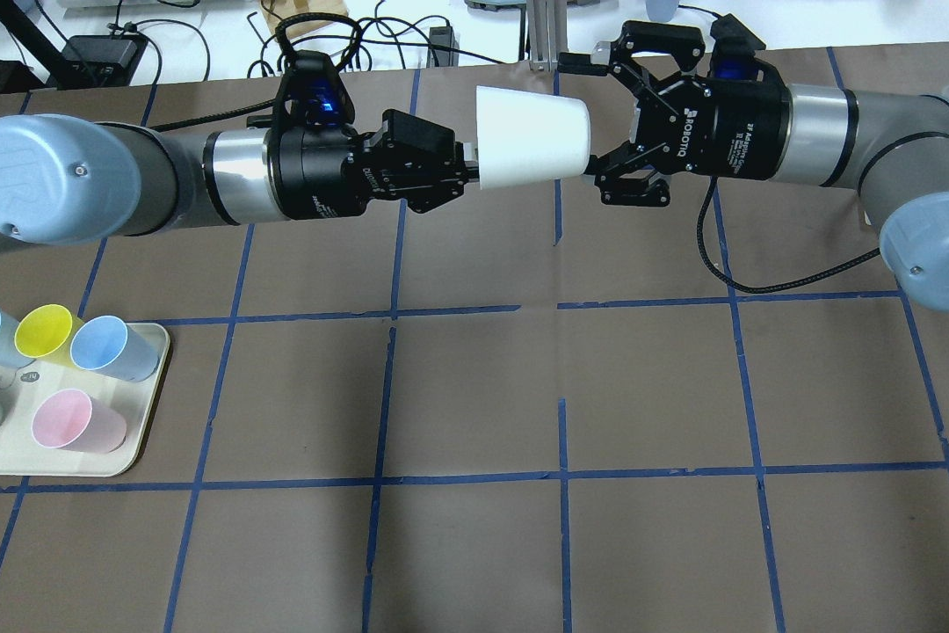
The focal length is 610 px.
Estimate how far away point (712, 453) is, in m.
0.789
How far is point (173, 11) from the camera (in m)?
1.301
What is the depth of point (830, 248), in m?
0.899
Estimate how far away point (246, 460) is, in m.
0.815
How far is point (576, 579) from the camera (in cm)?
73.3
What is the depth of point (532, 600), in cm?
72.3
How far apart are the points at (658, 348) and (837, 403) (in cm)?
24.1
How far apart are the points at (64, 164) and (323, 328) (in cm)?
55.7
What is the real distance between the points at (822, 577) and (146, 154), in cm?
78.6
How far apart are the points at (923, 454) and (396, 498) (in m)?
0.670
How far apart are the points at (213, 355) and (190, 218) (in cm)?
46.9
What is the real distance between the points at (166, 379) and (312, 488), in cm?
28.0
